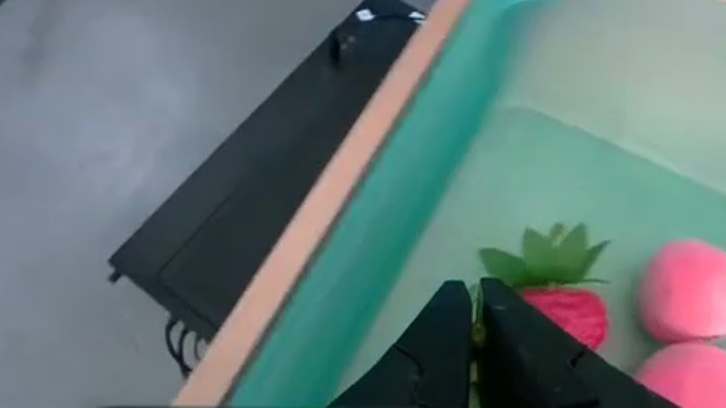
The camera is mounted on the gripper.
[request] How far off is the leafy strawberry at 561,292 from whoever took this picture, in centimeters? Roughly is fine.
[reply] 16 cm.
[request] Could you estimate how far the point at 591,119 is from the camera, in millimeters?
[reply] 193 mm.
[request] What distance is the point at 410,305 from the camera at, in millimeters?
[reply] 169 mm.
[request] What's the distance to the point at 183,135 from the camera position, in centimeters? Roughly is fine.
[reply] 119 cm.
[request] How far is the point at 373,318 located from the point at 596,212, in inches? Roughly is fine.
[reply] 3 in.
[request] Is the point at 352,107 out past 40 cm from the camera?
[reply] Yep.
